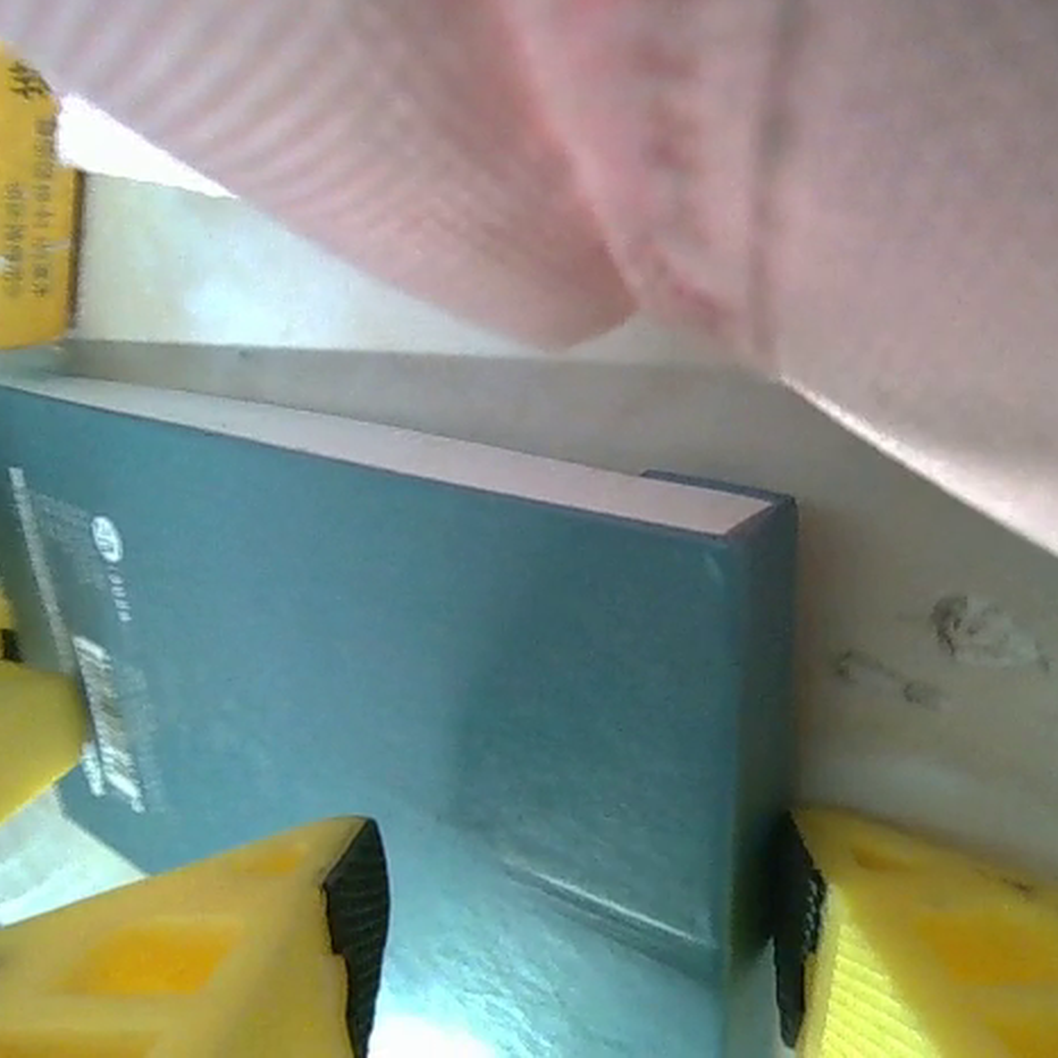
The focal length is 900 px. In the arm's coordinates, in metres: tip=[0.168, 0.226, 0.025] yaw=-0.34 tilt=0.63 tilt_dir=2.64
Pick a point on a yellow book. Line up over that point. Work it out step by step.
Yellow book: at (1, 207)
Where the gripper would land: (574, 860)
Gap right in the image: about -0.097 m
Gap up in the image: about 0.064 m
Image right, in the arm's axes = (cos(yaw), sin(yaw)) = (cos(-0.34), sin(-0.34)) = (0.943, -0.333)
Image up, in the arm's axes = (-sin(yaw), cos(yaw)) = (0.333, 0.943)
Move = gap right * image right + gap up * image up = -0.097 * (0.943, -0.333) + 0.064 * (0.333, 0.943) = (-0.070, 0.093) m
New position = tip + move = (0.168, 0.226) + (-0.070, 0.093) = (0.098, 0.319) m
Distance to move = sqrt((-0.070)^2 + 0.093^2) = 0.116 m
Lined up before moving (within 0.02 m)? 0.116 >= 0.02, so no
